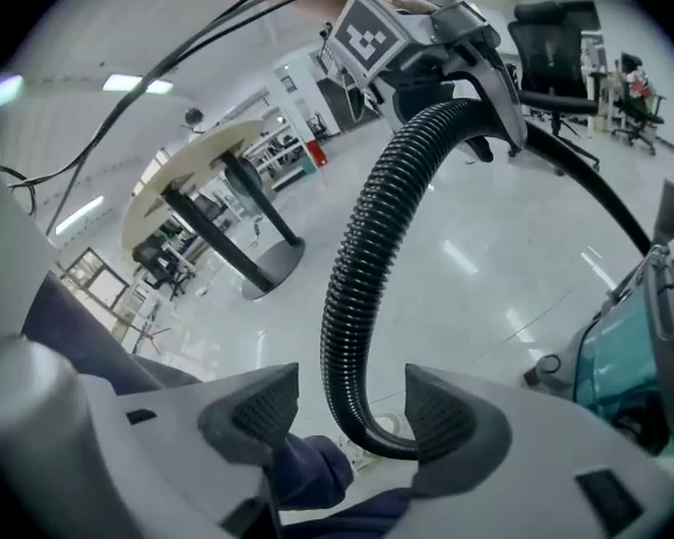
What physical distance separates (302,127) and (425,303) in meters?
3.895

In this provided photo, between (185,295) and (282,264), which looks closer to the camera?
(282,264)

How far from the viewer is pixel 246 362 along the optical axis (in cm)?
70.6

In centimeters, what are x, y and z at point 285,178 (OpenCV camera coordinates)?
(-102.4, -180.3, 327.5)

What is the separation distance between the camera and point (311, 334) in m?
0.653

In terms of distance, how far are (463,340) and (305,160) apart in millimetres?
3681

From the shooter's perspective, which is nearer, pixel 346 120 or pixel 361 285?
pixel 361 285

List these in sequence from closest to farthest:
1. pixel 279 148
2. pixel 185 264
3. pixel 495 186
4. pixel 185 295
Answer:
pixel 495 186 < pixel 185 295 < pixel 185 264 < pixel 279 148

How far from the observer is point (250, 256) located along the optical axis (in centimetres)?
153.7

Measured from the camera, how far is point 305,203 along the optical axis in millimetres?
1862

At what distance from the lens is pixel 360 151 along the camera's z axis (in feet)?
8.209

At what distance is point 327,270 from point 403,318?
0.459 metres

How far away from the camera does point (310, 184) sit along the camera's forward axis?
2409mm

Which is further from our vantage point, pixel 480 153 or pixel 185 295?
pixel 185 295

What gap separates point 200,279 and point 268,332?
2.028 m

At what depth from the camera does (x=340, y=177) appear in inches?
77.38

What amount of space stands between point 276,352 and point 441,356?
61.0 cm

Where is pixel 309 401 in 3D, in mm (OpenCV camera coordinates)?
(-94, 415, 476)

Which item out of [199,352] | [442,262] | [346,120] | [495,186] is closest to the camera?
[442,262]

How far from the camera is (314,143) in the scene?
118.76 inches

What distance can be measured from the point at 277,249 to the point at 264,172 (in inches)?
112.54

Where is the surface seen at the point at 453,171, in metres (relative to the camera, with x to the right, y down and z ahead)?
(0.773, -0.676, 0.978)

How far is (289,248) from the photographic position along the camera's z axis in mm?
1232
